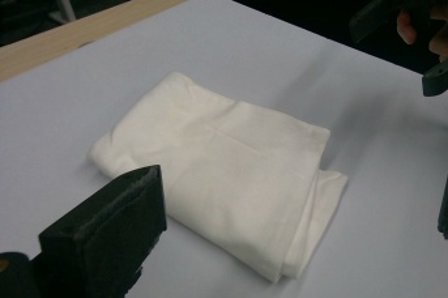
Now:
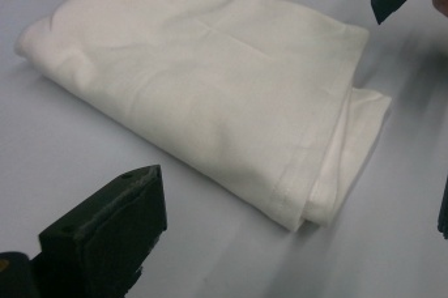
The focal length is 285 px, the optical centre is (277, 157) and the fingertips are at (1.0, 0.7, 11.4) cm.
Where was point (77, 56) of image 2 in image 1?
[128, 161]
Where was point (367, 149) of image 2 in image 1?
[328, 219]
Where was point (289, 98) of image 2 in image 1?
[272, 185]
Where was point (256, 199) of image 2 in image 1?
[250, 262]
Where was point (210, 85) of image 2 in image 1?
[218, 179]
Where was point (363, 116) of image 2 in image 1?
[326, 193]
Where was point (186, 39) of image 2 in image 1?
[199, 141]
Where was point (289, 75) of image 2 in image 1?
[272, 166]
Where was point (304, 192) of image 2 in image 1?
[281, 257]
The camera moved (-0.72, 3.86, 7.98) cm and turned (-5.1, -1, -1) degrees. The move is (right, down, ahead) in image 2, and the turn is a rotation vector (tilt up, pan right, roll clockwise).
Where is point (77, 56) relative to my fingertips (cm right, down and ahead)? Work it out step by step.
In image 1: (128, 161)
Lens distortion: small
Corrected for the turn = (128, 161) rotated by (5.1, 1, 1) degrees = (134, 133)
Disparity in y = 133 - 56 = 77 px
Pixels from centre = 133 - 157 = -24 px
Depth = (focal length * move down - pixels from centre * move ahead) / disparity = (285 * 3.86 - (-24) * 7.98) / 77 = (1100.1 - (-191.52)) / 77 = 1291.62 / 77 = 16.8 cm
Right of the camera = (x - centre x) * depth / focal length = (77 - 277) * 16.8 / 285 = -11.8 cm
Down from the camera = (y - centre y) * depth / focal length = (56 - 157) * 16.8 / 285 = -6.0 cm
From the fingertips = (right, down, depth) - fingertips = (-11.8, -6.0, 16.8) - (1.0, 0.7, 11.4) = (-12.8, -6.7, 5.4) cm
Between the fingers? no
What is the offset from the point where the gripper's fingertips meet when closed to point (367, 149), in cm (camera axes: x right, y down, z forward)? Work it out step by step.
In image 1: (328, 219)
Lens distortion: small
Corrected for the turn = (328, 219) rotated by (5.1, 1, 1) degrees = (331, 194)
Disparity in y = 194 - 149 = 45 px
Pixels from centre = 194 - 157 = 37 px
Depth = (focal length * move down - pixels from centre * move ahead) / disparity = (285 * 3.86 - 37 * 7.98) / 45 = (1100.1 - 295.26) / 45 = 804.84 / 45 = 17.9 cm
Right of the camera = (x - centre x) * depth / focal length = (367 - 277) * 17.9 / 285 = 5.7 cm
Down from the camera = (y - centre y) * depth / focal length = (149 - 157) * 17.9 / 285 = -0.5 cm
From the fingertips = (right, down, depth) - fingertips = (5.7, -0.5, 17.9) - (1.0, 0.7, 11.4) = (4.7, -1.2, 6.5) cm
Between the fingers? no
